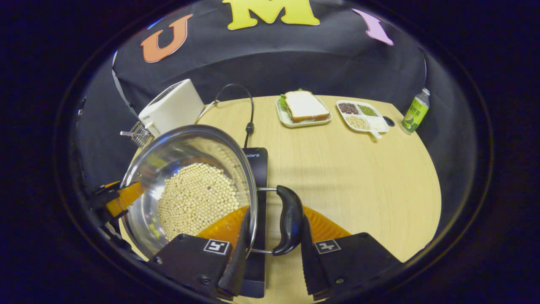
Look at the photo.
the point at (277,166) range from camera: 292 mm
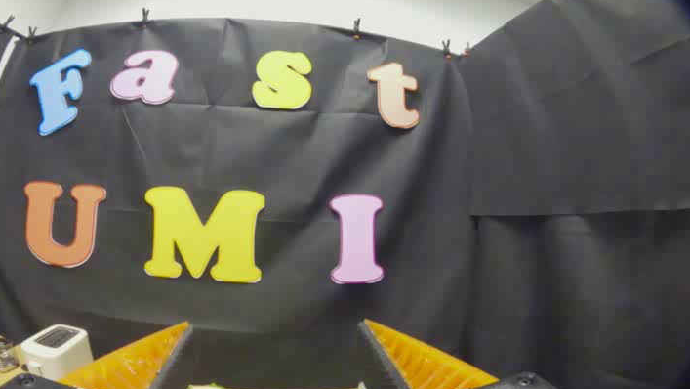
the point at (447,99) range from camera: 1171 mm
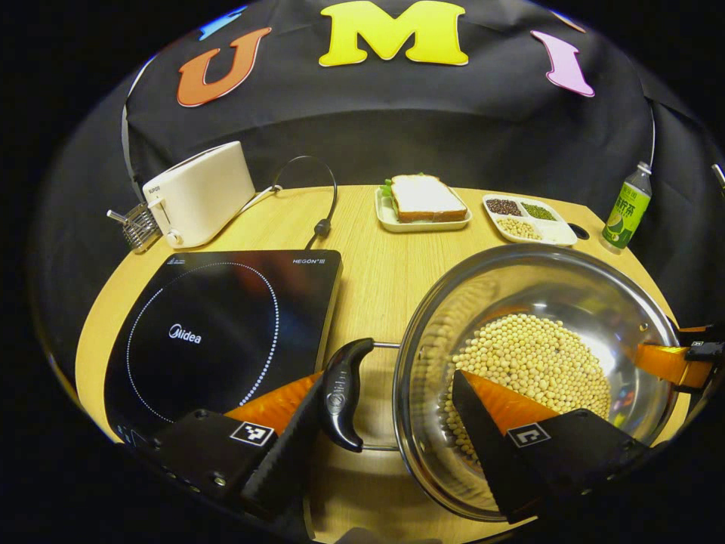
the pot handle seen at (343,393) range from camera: 115 mm
